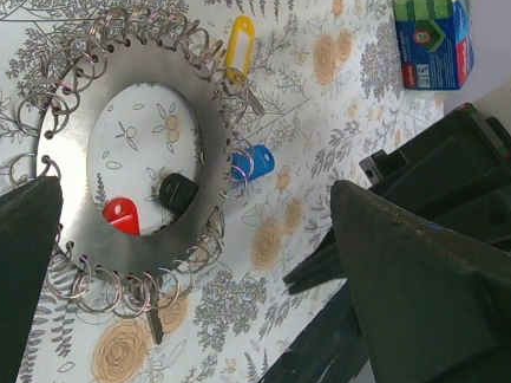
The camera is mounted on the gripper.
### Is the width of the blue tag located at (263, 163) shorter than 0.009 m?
No

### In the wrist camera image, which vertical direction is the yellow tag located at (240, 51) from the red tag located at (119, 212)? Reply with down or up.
Up

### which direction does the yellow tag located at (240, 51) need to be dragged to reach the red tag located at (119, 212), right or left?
Left

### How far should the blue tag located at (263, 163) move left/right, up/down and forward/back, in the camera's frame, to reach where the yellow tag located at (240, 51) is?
Left 0.018 m, up 0.078 m, back 0.013 m

